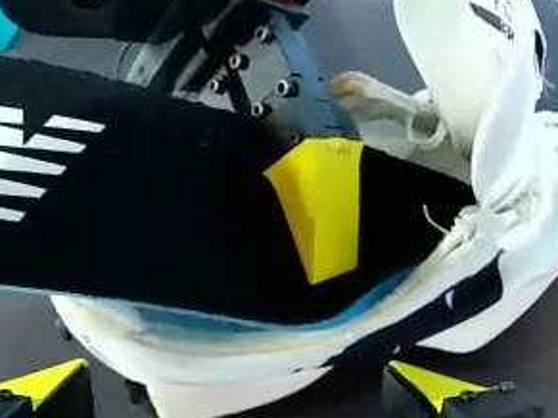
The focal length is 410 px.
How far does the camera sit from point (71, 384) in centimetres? 8.9 cm.
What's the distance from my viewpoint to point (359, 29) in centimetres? 32.1 cm.
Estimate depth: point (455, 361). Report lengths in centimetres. 19.0 cm.
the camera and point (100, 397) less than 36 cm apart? Yes.
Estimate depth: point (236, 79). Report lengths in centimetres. 13.0 cm.
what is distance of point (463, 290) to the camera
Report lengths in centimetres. 13.7 cm.
